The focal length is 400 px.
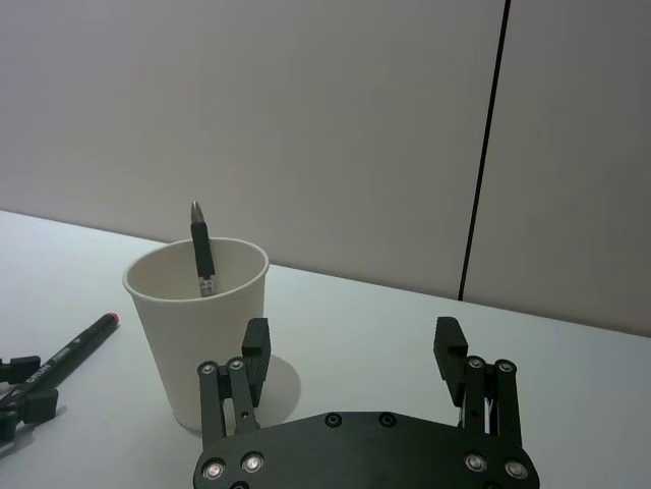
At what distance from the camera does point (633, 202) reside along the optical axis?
34.5 centimetres

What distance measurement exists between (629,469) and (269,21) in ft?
1.527

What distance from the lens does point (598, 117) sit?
1.083ft

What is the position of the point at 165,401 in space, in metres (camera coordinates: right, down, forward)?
(-0.121, 0.117, 0.296)

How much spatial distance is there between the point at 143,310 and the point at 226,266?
77 mm

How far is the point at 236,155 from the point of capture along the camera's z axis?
0.470 m

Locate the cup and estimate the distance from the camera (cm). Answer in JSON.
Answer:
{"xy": [198, 335], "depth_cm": 22.7}

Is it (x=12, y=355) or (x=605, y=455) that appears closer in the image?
(x=605, y=455)

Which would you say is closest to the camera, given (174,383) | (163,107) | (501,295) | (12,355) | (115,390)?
(174,383)

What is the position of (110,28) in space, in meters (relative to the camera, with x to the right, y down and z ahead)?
(-0.254, -0.253, 0.463)

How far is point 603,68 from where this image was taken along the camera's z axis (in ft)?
1.038

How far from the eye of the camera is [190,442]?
0.264 meters

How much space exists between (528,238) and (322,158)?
22.4cm

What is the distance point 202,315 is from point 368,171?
257 mm

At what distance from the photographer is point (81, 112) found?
52.9 cm

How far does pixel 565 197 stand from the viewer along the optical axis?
363mm

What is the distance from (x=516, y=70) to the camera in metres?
0.338

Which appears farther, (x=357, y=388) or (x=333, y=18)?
(x=333, y=18)
